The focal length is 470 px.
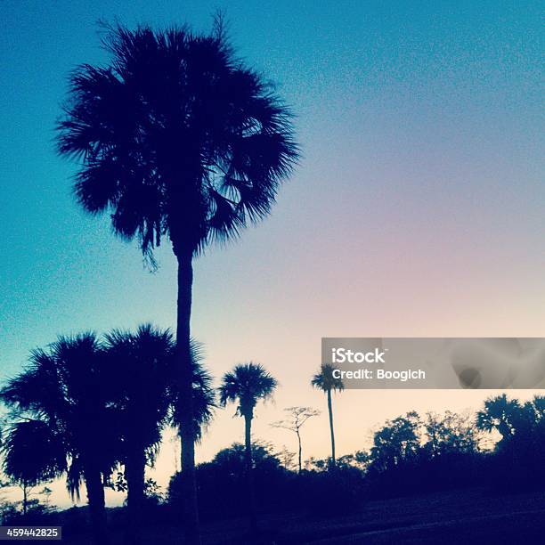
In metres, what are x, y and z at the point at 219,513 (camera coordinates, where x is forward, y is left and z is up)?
(48.69, 5.43, -24.70)

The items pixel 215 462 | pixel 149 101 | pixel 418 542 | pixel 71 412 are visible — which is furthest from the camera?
pixel 215 462

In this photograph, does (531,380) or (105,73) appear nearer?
(105,73)

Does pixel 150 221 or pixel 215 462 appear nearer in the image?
pixel 150 221

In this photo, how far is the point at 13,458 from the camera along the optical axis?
1409 cm

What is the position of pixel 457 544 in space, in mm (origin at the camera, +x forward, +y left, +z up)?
(11812, -4597, -6768)

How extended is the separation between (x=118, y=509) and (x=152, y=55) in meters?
48.1

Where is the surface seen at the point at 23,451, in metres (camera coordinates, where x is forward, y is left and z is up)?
(14.29, 7.49, -5.37)

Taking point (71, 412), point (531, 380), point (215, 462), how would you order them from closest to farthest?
point (71, 412), point (531, 380), point (215, 462)

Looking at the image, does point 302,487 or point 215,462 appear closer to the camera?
point 302,487

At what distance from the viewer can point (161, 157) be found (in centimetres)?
1014

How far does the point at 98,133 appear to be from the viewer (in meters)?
10.3

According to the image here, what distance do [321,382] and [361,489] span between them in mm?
12436

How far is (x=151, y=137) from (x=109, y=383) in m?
8.72

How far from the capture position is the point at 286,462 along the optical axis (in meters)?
73.6

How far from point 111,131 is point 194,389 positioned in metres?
7.54

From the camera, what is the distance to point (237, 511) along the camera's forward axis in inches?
1909

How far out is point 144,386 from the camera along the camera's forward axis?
48.7 ft

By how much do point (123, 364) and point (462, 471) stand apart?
4279 cm

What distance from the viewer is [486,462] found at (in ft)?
129

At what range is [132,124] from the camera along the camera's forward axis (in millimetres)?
10148

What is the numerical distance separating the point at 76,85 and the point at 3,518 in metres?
44.6

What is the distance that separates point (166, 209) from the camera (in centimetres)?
1055
